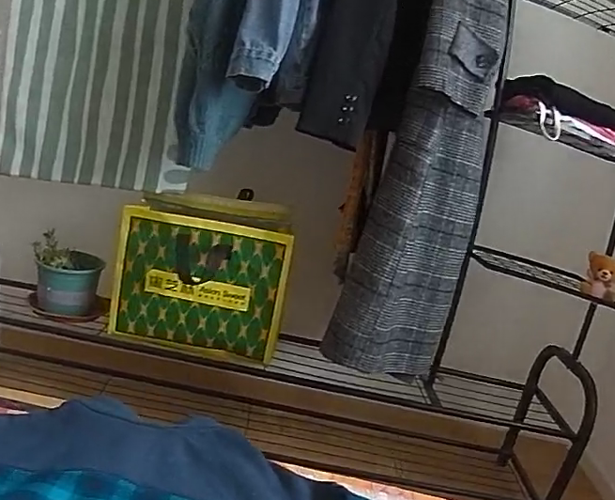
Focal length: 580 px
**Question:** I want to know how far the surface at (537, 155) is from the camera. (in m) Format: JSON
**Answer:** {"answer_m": 1.56}

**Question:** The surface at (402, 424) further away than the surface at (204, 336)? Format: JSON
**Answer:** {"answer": true}

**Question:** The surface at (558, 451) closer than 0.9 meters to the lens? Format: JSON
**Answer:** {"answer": false}

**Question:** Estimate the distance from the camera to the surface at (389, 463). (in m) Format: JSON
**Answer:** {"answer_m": 1.31}

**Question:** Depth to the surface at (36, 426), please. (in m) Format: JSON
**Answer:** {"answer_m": 0.60}

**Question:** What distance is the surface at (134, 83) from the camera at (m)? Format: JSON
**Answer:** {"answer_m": 1.11}

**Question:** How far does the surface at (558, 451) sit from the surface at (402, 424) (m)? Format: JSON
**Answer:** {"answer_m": 0.55}

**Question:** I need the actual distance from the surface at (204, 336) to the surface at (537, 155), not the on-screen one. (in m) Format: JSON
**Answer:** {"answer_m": 1.08}

